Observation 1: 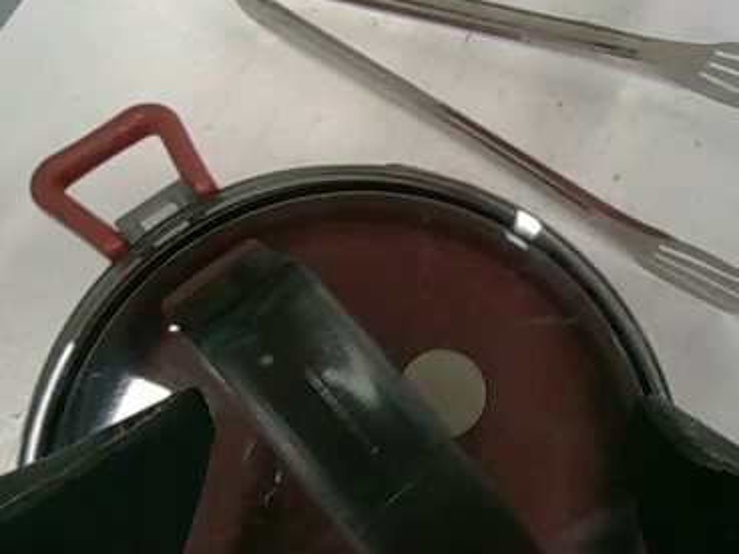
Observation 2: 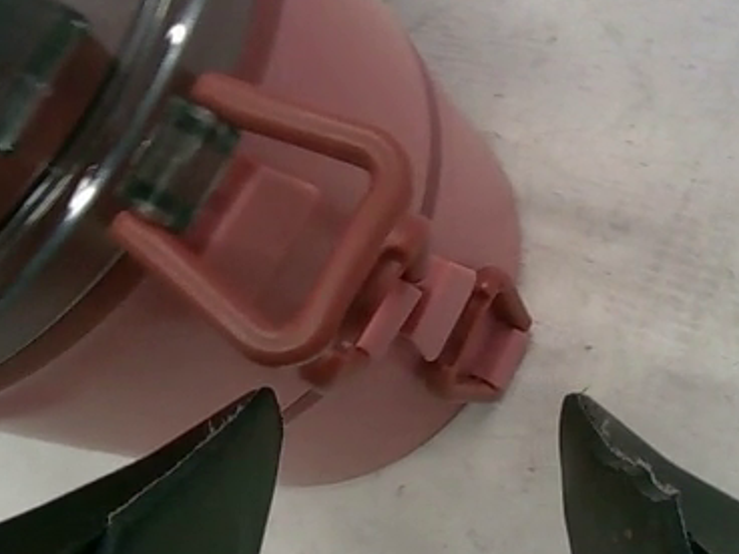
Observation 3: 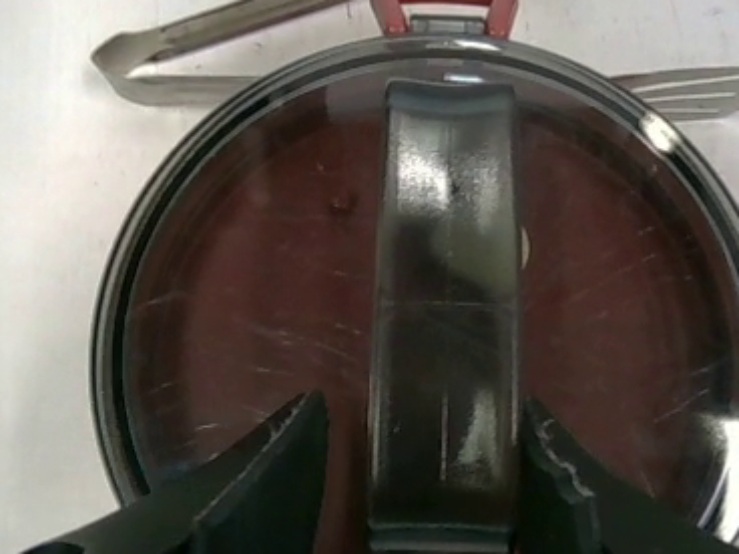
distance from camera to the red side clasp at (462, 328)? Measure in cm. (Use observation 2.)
~20.7 cm
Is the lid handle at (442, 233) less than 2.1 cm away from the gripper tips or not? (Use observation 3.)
no
